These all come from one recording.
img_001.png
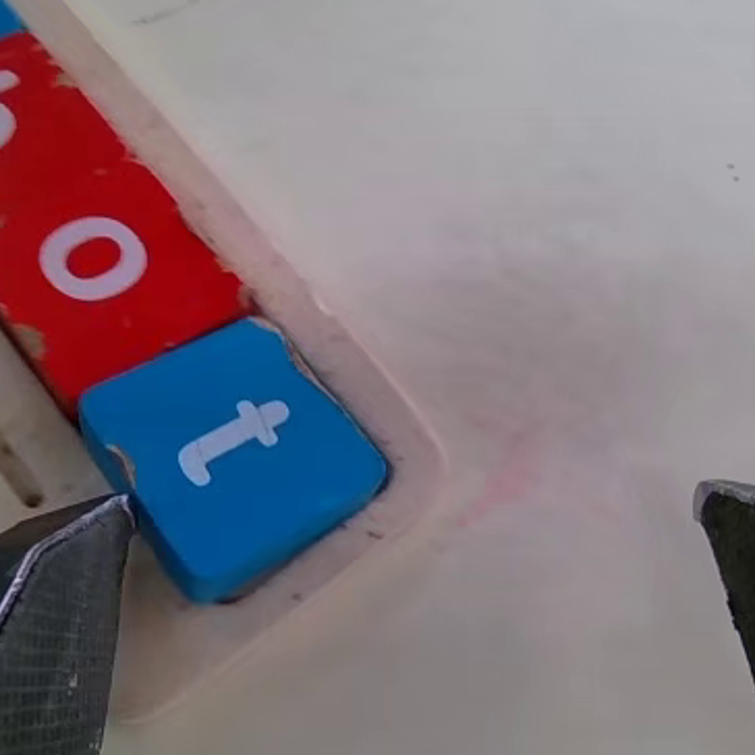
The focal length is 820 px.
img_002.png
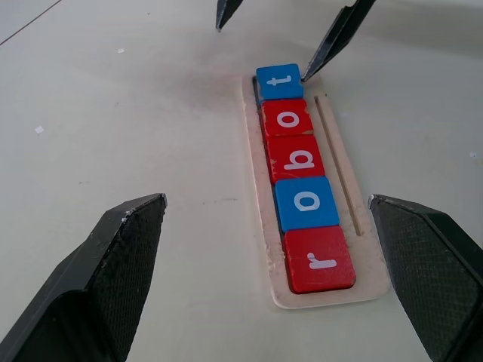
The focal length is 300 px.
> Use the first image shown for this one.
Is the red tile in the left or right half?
left
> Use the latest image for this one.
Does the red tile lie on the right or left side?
right
